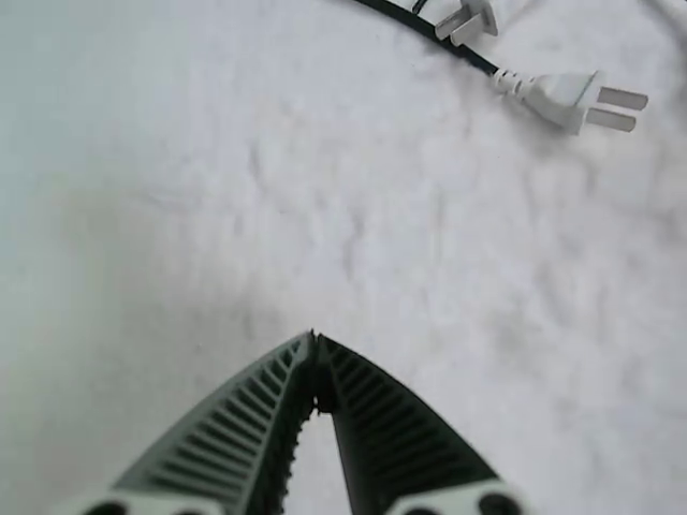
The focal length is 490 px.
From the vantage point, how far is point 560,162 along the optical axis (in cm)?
16.1

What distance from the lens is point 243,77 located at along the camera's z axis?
18.5cm

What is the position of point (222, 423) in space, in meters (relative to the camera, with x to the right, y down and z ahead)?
(-0.022, 0.034, 0.096)

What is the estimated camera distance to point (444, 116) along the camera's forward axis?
17.0 centimetres

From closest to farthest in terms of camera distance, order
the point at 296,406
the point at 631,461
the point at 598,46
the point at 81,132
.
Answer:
the point at 296,406
the point at 631,461
the point at 598,46
the point at 81,132

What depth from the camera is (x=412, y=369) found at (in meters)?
0.158

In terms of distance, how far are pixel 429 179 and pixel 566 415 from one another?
0.280 feet

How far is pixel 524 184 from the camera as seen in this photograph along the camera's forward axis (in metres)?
0.162

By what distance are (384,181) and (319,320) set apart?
2.08 inches

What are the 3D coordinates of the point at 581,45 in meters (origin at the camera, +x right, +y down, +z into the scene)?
(0.084, -0.070, 0.167)

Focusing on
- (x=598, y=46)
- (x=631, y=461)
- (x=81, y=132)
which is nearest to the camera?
(x=631, y=461)

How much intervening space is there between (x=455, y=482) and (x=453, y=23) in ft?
0.495

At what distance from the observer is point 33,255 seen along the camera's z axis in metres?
0.185

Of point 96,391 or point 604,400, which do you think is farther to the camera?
point 96,391

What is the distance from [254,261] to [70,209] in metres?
0.076

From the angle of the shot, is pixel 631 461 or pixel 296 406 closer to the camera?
pixel 296 406

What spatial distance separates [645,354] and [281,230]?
0.122 metres

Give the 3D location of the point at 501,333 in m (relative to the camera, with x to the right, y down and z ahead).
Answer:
(0.053, 0.026, 0.155)

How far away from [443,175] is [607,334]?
71 millimetres

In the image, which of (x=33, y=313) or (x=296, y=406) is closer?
(x=296, y=406)

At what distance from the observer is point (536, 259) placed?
0.157 m

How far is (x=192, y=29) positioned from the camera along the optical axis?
19.2 centimetres

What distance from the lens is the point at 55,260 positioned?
7.21 inches
